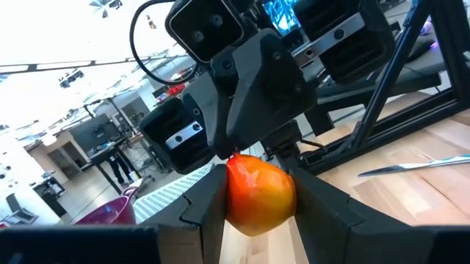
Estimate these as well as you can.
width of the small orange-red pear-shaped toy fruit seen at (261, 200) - 2.6 cm
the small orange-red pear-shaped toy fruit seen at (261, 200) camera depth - 8.8 cm
